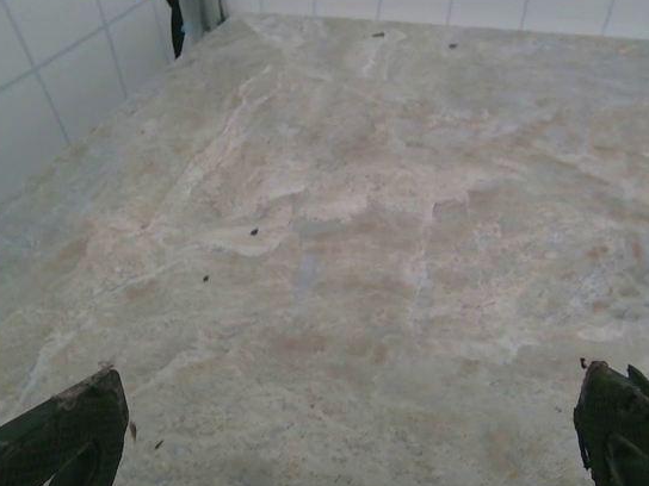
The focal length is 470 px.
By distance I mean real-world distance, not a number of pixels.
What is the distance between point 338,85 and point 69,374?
0.265 m

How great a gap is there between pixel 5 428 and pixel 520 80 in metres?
0.375

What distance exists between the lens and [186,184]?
0.264m

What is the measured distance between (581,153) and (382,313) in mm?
176

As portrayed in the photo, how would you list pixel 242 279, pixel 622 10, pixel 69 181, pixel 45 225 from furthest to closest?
pixel 622 10 > pixel 69 181 > pixel 45 225 > pixel 242 279

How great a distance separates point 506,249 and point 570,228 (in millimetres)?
39

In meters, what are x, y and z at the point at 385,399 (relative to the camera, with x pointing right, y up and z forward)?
(0.022, -0.055, 0.164)

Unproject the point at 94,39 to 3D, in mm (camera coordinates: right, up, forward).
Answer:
(-188, 167, 386)

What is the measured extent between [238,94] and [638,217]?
0.270 m

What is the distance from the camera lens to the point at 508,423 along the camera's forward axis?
15.6 centimetres

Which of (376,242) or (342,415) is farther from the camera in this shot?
(376,242)

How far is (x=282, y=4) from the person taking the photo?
0.513m

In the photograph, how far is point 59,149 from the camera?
14.32 inches

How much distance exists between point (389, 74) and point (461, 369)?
10.40 inches

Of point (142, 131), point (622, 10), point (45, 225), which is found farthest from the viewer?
point (622, 10)

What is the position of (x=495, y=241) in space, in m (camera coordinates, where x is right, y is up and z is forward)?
(0.082, 0.001, 0.221)

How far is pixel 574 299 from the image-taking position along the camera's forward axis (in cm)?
19.3

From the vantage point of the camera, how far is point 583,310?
189 mm

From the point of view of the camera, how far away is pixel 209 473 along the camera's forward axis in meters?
0.149

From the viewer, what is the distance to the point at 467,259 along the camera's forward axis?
213mm

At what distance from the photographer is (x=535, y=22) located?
1.510 feet

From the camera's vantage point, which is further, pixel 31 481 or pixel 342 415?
pixel 342 415

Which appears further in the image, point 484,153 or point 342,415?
point 484,153
